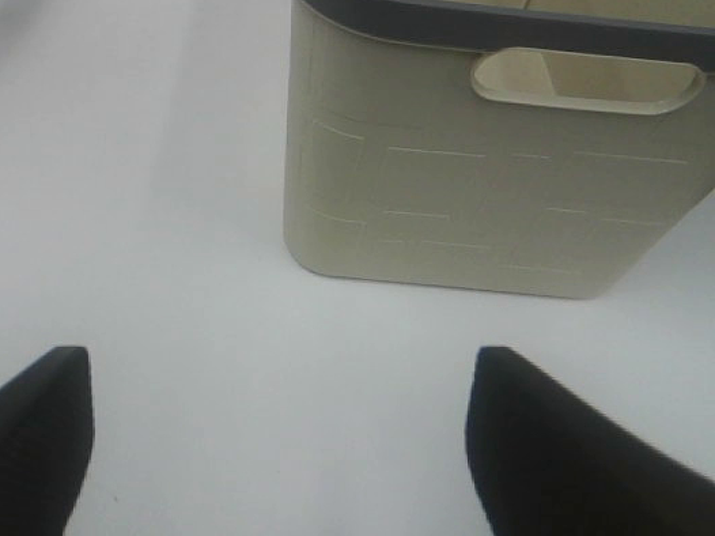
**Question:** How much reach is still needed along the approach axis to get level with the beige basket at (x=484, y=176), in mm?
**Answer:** About 208 millimeters.

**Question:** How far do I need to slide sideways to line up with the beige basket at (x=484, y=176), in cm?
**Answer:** Right 10.2 centimeters.

